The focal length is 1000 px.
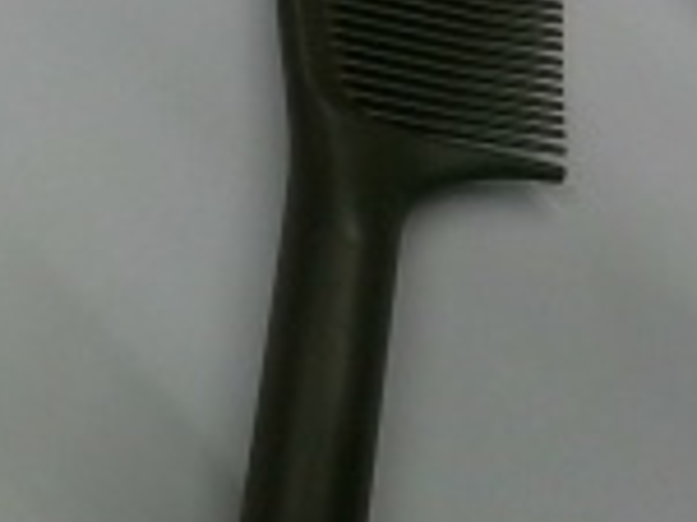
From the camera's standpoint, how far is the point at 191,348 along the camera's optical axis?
15.8 cm

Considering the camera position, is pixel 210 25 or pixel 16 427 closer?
pixel 16 427

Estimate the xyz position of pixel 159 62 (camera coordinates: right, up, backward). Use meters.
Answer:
(-0.032, 0.033, -0.168)

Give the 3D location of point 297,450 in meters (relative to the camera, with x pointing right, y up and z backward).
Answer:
(-0.008, -0.027, -0.143)

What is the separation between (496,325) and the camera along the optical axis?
16.8 centimetres

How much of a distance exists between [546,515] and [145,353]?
0.069 m

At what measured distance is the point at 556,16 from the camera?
18.0cm

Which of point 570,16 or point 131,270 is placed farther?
point 570,16

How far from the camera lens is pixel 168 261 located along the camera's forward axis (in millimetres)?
161

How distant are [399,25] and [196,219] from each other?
0.148 feet

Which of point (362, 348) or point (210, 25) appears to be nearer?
point (362, 348)

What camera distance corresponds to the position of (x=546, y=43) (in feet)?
0.580

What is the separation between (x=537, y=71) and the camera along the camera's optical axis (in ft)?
0.572

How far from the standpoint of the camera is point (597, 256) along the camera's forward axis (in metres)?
0.173

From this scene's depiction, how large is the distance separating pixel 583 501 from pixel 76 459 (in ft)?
0.265

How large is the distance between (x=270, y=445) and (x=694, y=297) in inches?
3.02

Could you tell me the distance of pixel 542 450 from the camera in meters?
0.164

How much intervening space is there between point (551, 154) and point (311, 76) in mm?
42

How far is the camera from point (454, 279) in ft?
0.552

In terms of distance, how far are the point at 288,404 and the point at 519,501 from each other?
0.043 m

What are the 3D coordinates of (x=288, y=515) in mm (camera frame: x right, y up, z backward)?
(-9, -36, -140)
